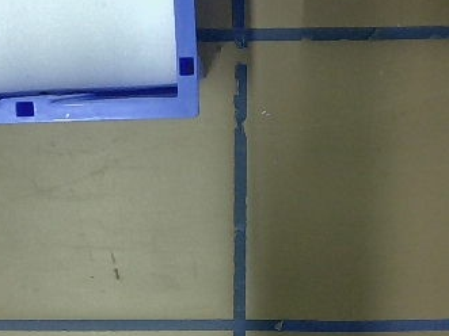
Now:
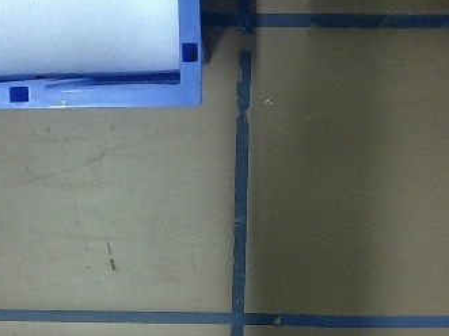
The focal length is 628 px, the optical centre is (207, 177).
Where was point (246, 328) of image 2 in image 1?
[248, 334]
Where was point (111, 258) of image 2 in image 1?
[115, 267]
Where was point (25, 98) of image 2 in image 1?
[30, 112]
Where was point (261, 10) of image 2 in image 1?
[255, 25]
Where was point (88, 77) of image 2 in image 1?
[90, 93]
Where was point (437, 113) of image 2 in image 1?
[428, 120]
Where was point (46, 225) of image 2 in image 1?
[52, 237]
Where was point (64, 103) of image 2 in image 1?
[68, 117]
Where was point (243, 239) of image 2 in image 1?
[243, 246]
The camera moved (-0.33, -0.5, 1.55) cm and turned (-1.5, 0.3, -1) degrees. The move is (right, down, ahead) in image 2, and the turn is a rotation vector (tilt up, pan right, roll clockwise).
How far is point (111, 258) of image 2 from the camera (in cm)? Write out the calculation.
Match in image 1: (115, 267)
Lens distortion: small
Corrected for the turn = (115, 267) rotated by (1.5, -0.3, 1) degrees = (111, 249)
Shift in y = 249 - 258 = -9 px, too small to triangulate
Estimated depth: about 51.1 cm
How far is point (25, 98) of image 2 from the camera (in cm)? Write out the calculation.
Match in image 1: (30, 112)
Lens distortion: small
Corrected for the turn = (30, 112) rotated by (1.5, -0.3, 1) degrees = (27, 92)
Shift in y = 92 - 98 = -6 px, too small to triangulate
Estimated depth: about 34.8 cm
